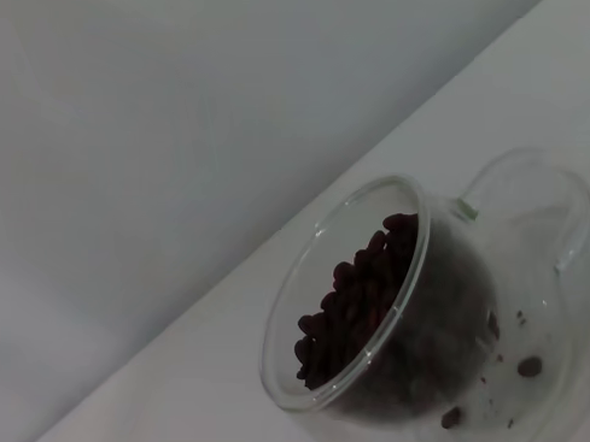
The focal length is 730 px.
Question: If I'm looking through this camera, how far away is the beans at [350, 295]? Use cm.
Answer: Approx. 25.5 cm

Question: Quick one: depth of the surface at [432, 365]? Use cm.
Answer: Approx. 21.1 cm

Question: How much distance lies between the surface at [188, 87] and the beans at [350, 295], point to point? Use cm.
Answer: Approx. 25.0 cm

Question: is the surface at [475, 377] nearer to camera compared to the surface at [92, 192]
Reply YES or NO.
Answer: YES

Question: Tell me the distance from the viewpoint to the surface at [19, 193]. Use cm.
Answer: Approx. 53.4 cm

